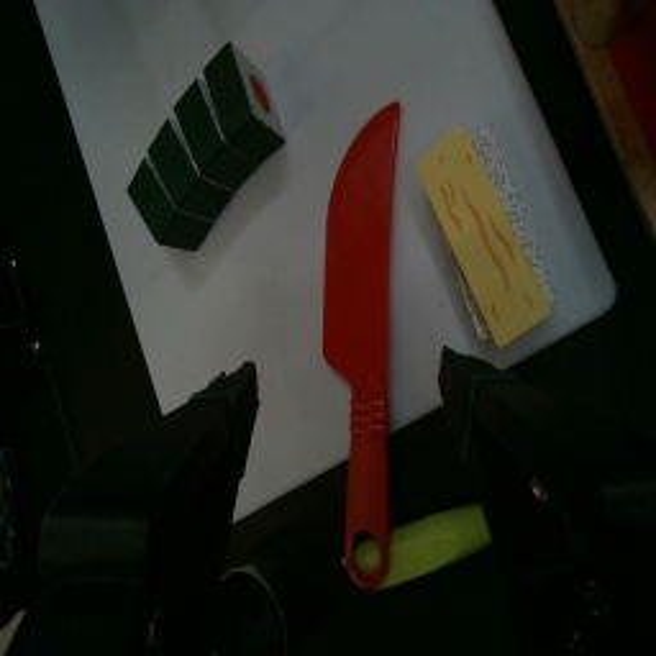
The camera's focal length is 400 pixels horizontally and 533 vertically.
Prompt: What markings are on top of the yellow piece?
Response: Wavy orange lines and short dashes

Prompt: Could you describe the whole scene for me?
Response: A red plastic-looking knife lies across a white board, with its handle hanging past the board's edge over a dark surface. To its left is a dark green sectioned block that looks like a toy sushi roll, and to its right is a yellow-topped block with a speckled white layer. Two dark gripper fingers reach in from the bottom, and a light green object sits partly under the knife's handle.

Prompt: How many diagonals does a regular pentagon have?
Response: A regular pentagon has five diagonals.

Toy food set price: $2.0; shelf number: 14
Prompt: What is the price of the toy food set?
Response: $2.0

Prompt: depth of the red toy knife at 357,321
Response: around 0.219 m

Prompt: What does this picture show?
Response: It shows a dimly lit view past two dark gripper fingers of a red knife and two toy-food-like pieces on a white board.

